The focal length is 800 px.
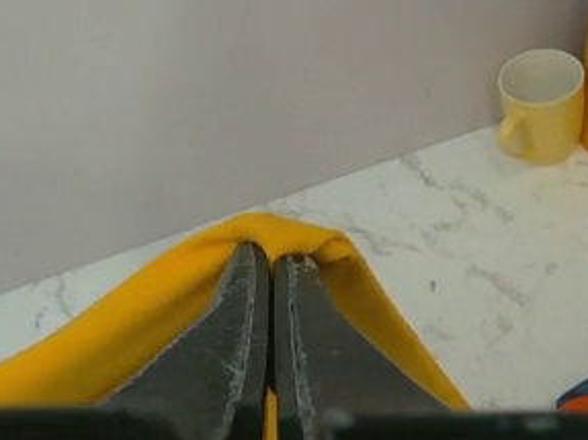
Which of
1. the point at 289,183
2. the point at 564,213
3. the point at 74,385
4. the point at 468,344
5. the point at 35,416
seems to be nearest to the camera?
the point at 35,416

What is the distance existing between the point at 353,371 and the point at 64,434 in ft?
0.188

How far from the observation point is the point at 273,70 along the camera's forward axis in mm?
780

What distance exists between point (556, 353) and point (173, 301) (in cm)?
62.0

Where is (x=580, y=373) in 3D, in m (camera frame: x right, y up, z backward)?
(0.244, -0.129, -0.696)

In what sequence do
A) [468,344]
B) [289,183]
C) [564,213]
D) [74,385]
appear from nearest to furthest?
[74,385] < [468,344] < [564,213] < [289,183]

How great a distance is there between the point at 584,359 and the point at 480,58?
31.5 cm

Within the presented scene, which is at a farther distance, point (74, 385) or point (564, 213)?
point (564, 213)

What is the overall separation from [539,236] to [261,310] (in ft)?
2.363

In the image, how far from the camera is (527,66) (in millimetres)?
800

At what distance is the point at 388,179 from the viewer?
2.908ft

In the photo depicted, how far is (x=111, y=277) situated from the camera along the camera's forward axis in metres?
0.913

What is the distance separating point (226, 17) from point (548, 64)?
326 mm

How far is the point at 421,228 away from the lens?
0.833 metres

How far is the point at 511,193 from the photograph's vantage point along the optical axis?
0.828 meters

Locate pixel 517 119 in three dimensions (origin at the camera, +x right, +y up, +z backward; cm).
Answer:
(21.6, 9.8, -77.3)

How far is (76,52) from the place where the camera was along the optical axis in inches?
28.43

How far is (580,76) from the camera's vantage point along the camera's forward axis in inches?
30.12

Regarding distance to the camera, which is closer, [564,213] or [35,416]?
[35,416]

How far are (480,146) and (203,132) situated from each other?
0.303 meters

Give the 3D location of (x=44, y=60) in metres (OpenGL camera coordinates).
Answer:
(-0.230, 0.147, -0.721)

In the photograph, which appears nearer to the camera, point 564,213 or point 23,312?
point 564,213

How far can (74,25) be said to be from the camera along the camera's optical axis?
70.0 cm
